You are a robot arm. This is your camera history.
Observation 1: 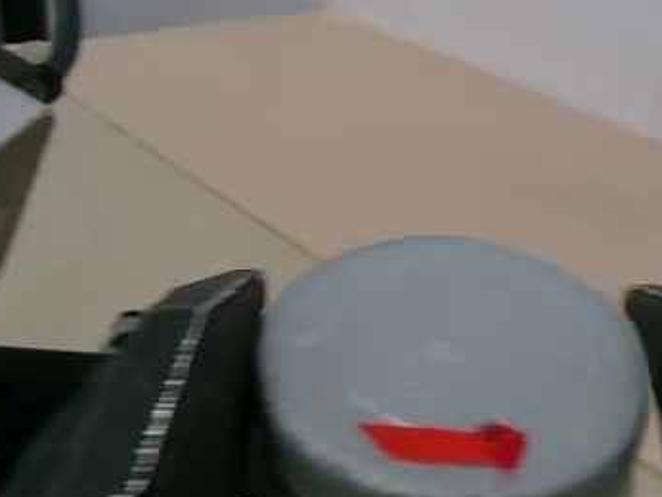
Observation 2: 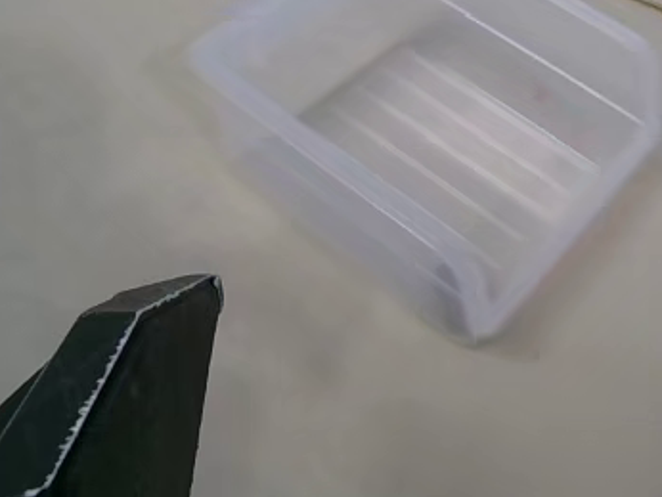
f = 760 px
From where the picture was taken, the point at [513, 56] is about 26.4 centimeters away.
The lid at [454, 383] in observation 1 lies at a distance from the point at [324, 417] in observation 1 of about 1.5 centimeters.
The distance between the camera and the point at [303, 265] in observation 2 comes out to 21.2 centimeters.
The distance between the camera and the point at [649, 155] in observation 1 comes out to 61.0 centimeters.
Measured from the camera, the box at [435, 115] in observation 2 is 24.9 centimeters away.
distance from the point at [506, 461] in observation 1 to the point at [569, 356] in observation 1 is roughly 1.9 centimeters
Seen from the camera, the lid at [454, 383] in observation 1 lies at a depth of 8.3 centimeters.
